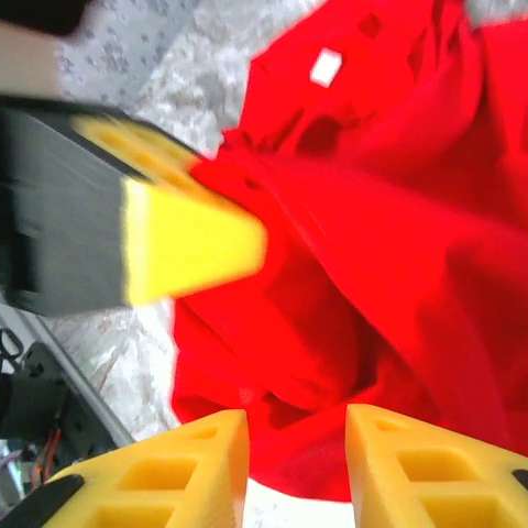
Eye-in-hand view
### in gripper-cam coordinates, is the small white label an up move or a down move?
Up

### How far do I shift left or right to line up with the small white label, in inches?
1.5 inches to the right

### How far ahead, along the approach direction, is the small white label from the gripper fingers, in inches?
16.5 inches

